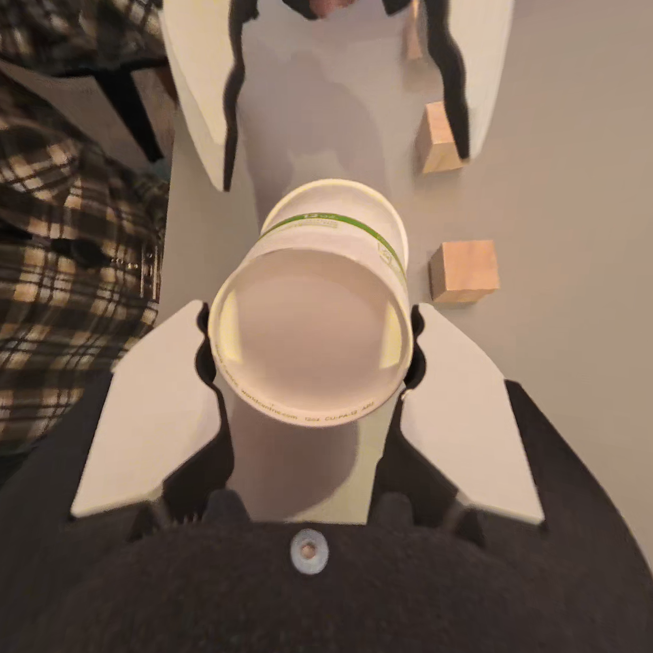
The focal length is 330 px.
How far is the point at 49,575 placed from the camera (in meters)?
0.047

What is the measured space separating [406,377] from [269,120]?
323 millimetres

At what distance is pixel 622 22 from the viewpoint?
1.064 feet

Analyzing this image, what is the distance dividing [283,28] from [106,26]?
0.563ft

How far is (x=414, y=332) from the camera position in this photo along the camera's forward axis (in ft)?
0.407

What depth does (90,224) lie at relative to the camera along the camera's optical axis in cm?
33.6

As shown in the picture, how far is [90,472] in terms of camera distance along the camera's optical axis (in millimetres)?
61

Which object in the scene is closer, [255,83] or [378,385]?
[378,385]

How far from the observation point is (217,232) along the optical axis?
0.308m

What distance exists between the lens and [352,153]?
31.6cm

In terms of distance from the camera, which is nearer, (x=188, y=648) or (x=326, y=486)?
(x=188, y=648)

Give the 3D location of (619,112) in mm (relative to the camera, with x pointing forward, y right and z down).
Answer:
(309, 266, -194)

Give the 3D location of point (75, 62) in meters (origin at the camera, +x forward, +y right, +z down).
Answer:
(0.303, -0.243, -0.254)

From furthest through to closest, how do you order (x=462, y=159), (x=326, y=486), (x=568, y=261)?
1. (x=568, y=261)
2. (x=326, y=486)
3. (x=462, y=159)

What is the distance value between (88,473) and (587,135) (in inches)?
16.71

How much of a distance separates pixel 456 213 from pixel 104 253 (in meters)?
0.363

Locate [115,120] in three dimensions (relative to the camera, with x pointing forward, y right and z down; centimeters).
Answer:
(121.4, -81.1, -78.9)

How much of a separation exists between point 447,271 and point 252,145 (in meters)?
0.227

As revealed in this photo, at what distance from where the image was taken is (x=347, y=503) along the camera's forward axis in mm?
264

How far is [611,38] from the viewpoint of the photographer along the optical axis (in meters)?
0.322

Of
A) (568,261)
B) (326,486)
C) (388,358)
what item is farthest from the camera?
(568,261)

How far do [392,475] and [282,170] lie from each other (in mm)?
309

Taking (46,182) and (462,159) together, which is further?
(46,182)
